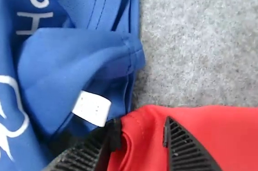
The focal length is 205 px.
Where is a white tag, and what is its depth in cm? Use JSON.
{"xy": [92, 109], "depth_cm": 9.2}
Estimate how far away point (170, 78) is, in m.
0.13
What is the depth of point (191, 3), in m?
0.14
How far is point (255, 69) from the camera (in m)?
0.13
